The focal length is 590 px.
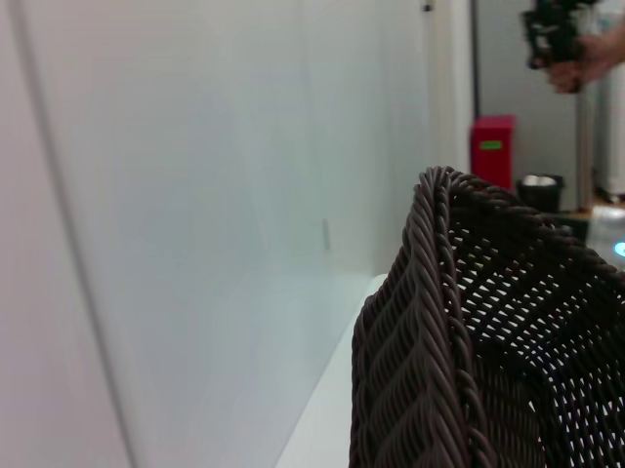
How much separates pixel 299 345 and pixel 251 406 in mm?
132

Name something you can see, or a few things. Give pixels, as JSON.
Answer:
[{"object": "red box", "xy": [493, 150]}]

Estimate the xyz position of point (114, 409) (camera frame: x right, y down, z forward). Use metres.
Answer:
(-0.111, 0.100, 0.348)

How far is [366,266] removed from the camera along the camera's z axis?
0.949 metres

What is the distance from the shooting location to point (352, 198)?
0.855 meters

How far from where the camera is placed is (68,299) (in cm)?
31.3

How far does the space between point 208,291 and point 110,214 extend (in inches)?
5.23

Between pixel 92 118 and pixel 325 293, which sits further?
pixel 325 293

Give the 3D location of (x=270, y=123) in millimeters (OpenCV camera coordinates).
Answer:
(-34, -109, 570)

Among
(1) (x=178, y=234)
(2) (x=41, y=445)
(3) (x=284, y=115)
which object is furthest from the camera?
(3) (x=284, y=115)

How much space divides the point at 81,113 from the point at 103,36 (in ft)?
0.158

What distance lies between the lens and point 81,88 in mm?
318

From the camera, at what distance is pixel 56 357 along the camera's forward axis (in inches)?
11.97

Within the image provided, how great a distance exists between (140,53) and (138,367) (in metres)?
0.193

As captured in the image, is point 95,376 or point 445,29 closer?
point 95,376

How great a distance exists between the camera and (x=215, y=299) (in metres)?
0.470

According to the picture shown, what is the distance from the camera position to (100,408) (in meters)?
0.335

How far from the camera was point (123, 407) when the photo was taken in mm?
356
